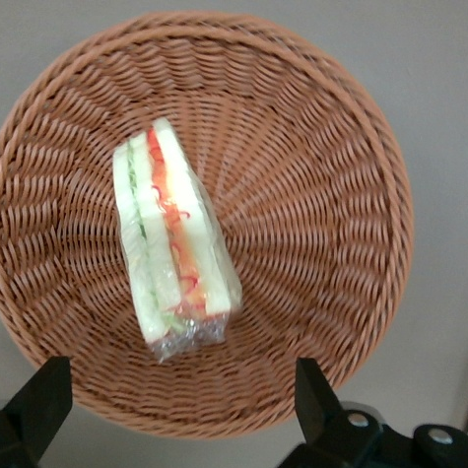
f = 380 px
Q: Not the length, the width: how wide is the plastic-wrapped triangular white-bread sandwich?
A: approximately 5.4cm
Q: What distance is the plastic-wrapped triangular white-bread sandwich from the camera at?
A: approximately 19.0cm
